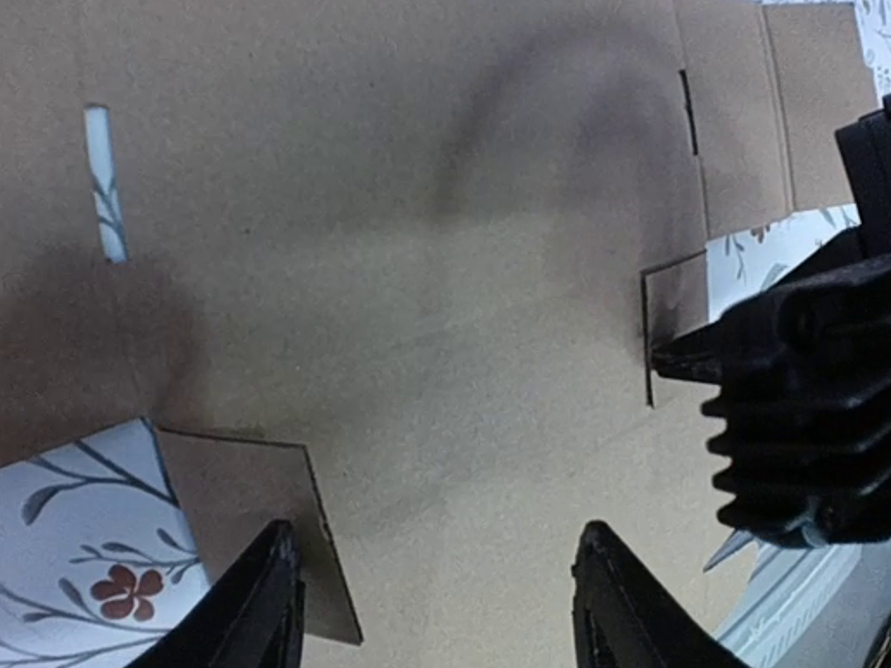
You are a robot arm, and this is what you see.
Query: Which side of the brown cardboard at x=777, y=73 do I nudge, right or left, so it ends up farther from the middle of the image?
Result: left
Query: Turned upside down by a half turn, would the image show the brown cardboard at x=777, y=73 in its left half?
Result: yes
